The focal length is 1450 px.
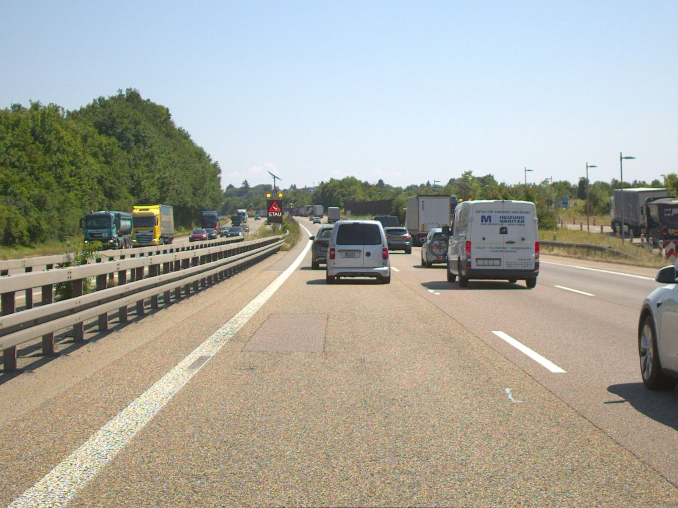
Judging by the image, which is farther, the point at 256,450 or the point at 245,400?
the point at 245,400

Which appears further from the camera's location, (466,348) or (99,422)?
(466,348)

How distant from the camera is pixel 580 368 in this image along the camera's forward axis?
16.2 meters

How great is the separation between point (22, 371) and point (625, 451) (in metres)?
7.13

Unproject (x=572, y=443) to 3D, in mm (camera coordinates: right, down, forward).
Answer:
(1691, 1360, 10490)

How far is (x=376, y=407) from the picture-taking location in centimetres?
1263

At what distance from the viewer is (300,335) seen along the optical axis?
20862mm

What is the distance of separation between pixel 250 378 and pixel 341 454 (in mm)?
5039

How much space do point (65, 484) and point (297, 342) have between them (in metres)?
10.8

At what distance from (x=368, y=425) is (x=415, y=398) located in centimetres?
201

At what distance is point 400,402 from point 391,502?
4.83 metres

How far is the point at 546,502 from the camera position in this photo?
26.9ft

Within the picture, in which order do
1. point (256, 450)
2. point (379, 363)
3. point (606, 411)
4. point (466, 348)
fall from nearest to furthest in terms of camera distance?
point (256, 450)
point (606, 411)
point (379, 363)
point (466, 348)

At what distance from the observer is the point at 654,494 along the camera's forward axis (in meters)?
8.47

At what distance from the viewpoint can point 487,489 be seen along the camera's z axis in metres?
8.62

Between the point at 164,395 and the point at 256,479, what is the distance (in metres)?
4.54

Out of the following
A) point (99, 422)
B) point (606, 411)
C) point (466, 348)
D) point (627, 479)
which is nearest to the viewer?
point (627, 479)

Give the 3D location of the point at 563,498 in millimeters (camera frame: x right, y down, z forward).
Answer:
(1293, 1396, 8339)

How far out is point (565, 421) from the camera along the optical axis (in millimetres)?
11715

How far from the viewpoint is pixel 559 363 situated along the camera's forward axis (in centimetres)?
1660

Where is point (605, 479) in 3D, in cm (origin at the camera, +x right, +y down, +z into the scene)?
(166, 139, 903)

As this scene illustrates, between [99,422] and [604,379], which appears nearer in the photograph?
[99,422]

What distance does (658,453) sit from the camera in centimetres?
1003
